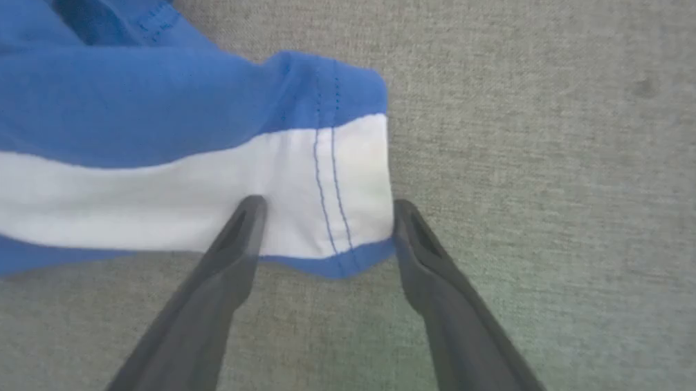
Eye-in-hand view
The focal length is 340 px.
The image puts the spot at pixel <405, 390> at a depth of 10cm.
The distance separating the spot at pixel <419, 298> and the spot at pixel <694, 213> is roughly 8cm.
Measured point to point, the spot at pixel <603, 3> and the spot at pixel <405, 390> are 12cm apart.
